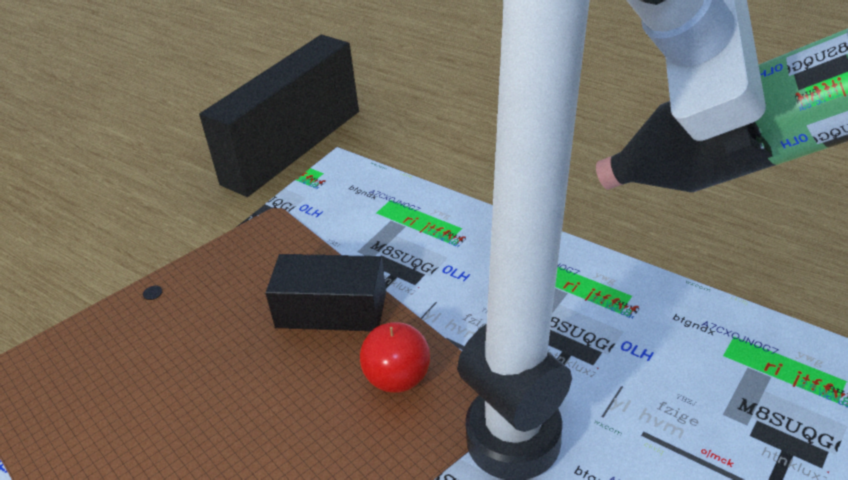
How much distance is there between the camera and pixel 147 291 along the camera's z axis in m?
0.937

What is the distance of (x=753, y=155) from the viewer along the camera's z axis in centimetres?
69.1

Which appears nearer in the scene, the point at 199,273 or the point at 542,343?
the point at 542,343

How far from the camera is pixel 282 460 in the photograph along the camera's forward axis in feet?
2.487

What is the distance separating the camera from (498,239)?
0.586 metres

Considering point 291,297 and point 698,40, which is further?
point 291,297

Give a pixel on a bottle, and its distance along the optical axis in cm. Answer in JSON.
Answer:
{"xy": [785, 125], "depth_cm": 68.4}

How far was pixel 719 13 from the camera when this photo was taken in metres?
0.616

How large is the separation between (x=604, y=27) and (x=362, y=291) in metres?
2.487

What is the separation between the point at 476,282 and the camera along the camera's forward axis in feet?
3.013

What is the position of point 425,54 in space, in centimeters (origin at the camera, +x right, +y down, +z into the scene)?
(0.5, -67.0, 300.3)

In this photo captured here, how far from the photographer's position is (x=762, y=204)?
88.77 inches

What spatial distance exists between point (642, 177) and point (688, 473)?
0.883ft

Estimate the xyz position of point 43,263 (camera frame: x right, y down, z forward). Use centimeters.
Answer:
(-104.0, 6.4, 227.2)

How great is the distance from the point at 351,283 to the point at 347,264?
0.030 m

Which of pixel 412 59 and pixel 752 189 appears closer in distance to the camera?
pixel 752 189

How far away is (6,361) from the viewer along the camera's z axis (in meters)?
0.874

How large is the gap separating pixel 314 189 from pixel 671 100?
1.765ft
